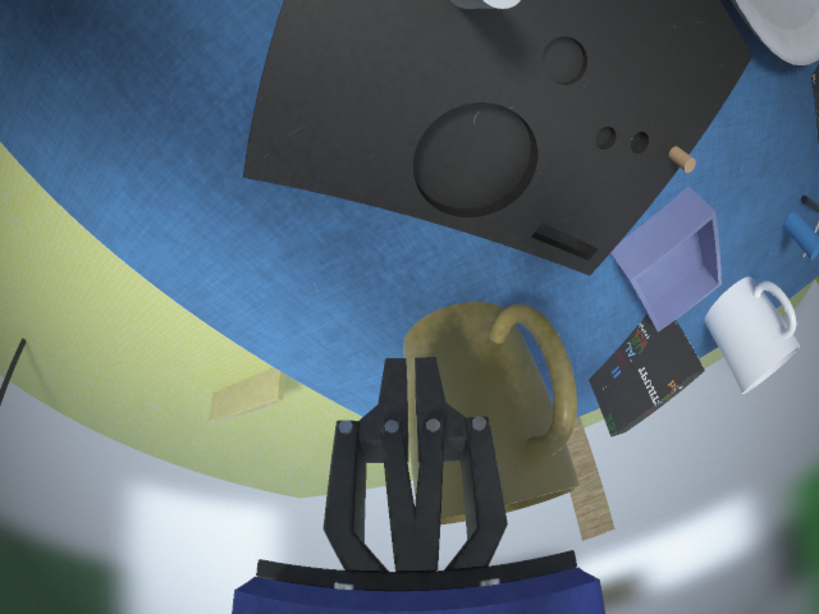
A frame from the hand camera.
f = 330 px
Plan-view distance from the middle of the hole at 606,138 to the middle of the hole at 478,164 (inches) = 2.4
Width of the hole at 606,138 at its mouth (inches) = 0.5
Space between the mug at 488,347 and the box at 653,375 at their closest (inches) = 5.2
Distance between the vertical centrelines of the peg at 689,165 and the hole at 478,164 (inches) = 4.2
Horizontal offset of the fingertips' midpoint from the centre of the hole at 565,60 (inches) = 5.0
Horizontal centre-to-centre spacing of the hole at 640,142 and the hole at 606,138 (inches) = 0.8
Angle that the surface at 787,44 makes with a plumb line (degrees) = 66
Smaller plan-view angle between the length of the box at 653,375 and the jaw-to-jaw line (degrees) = 83
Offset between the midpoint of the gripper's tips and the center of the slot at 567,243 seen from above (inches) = 3.6
